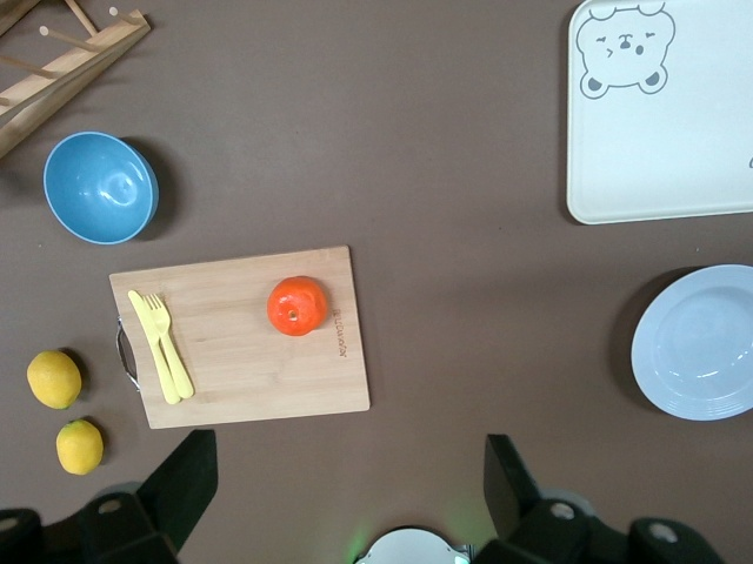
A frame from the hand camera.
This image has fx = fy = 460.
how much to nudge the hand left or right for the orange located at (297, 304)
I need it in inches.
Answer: Left: 3.6in
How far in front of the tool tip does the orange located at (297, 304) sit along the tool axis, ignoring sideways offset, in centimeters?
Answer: Approx. 39.8cm
